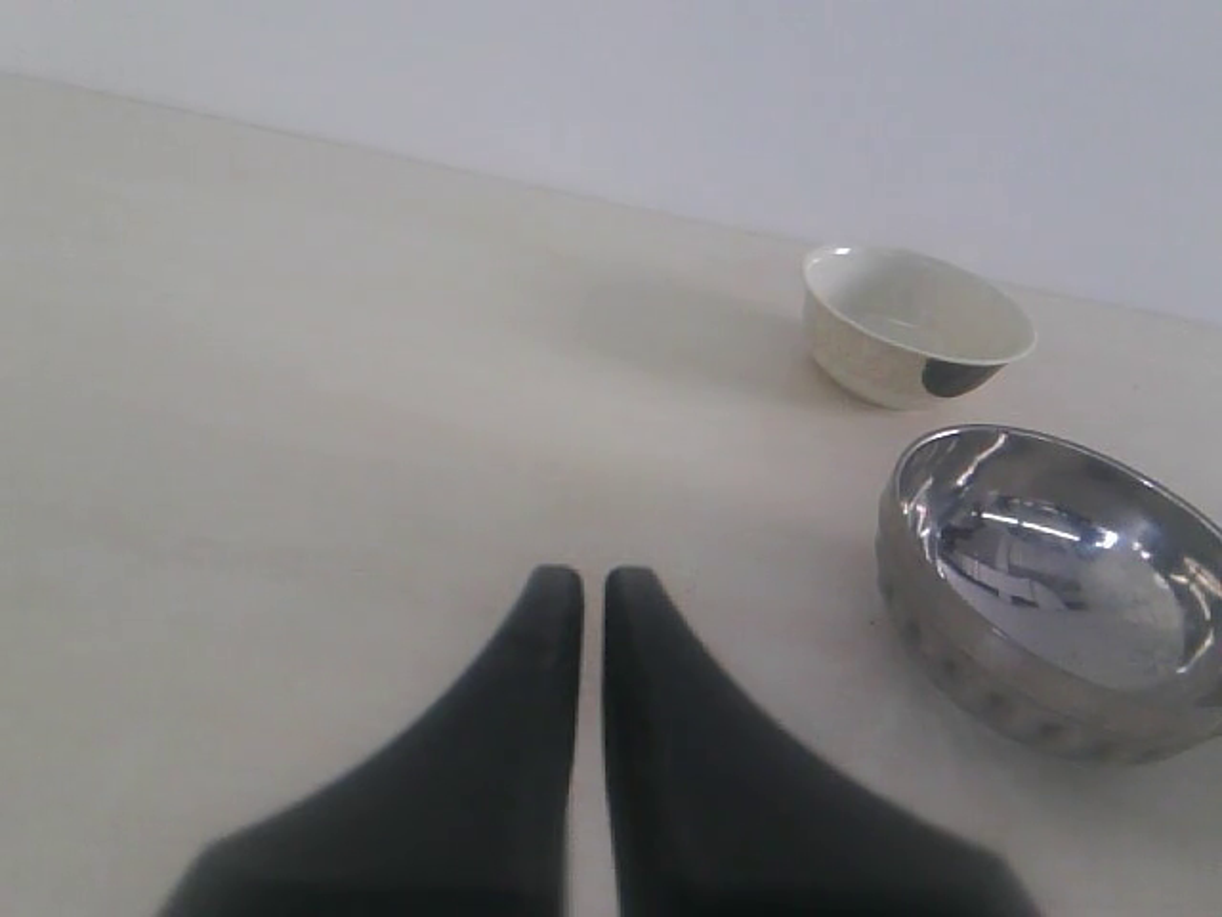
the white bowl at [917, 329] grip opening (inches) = 4.6
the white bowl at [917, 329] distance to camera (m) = 0.541
